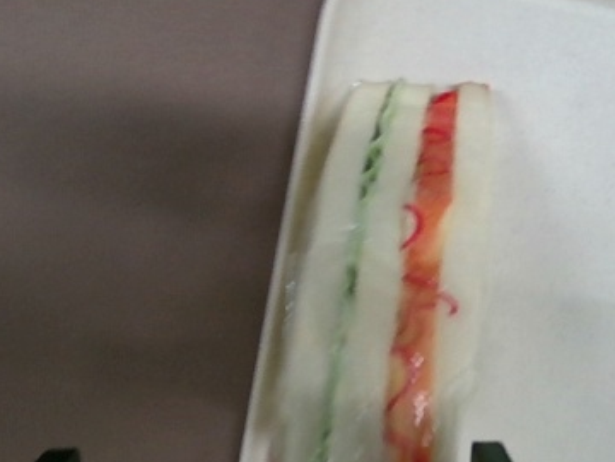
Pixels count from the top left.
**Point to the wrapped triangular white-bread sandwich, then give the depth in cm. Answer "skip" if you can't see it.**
[380, 329], 17.2 centimeters

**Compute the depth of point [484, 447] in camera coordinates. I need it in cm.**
14.1 centimeters

